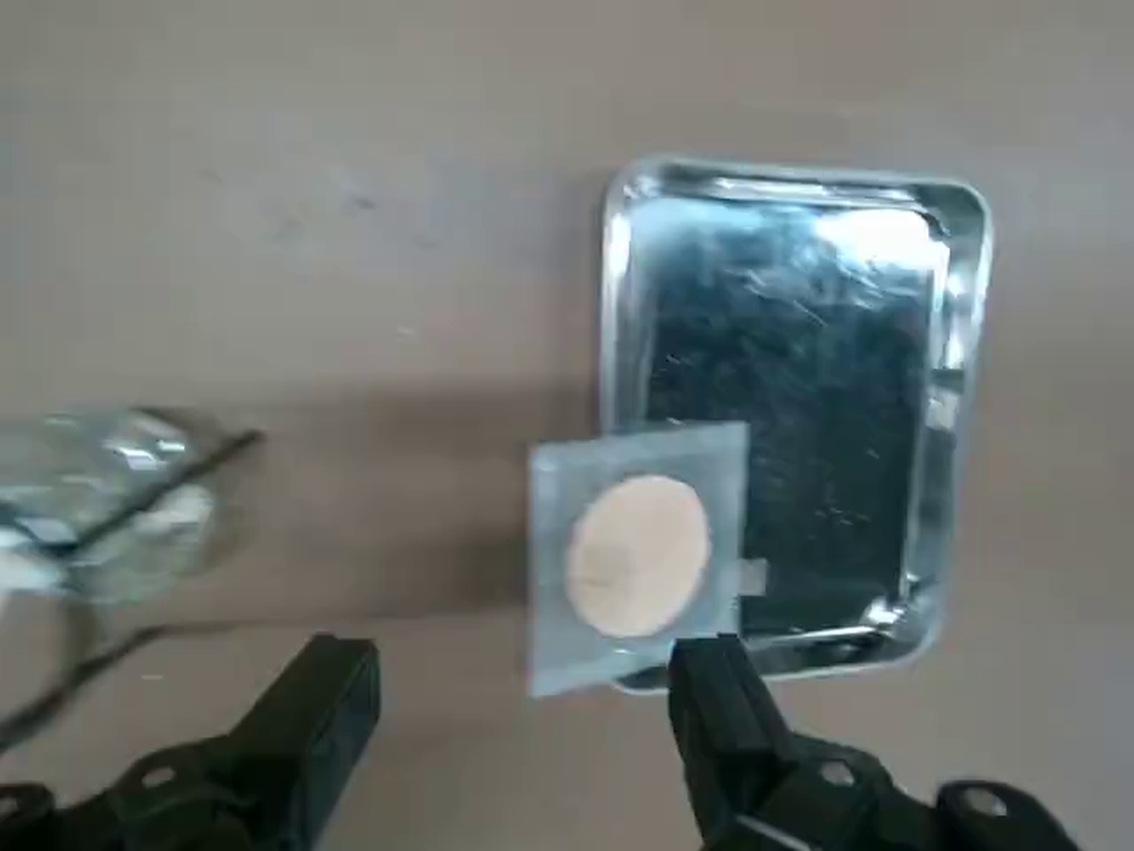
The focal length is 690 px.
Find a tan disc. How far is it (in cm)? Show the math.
Position in the image: (636, 552)
Endpoints: (637, 477), (637, 637)
Apparent size = 637 - 477 = 160 px
Actual size ≈ 8.3 cm
Distance from the camera = focal length × actual size / apparent size = 690 × 8.3 / 160 = 35.8 cm
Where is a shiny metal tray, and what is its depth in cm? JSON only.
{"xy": [798, 355], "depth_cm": 35.9}
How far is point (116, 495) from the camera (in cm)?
29.8
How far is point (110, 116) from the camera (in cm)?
27.2
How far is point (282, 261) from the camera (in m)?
0.296
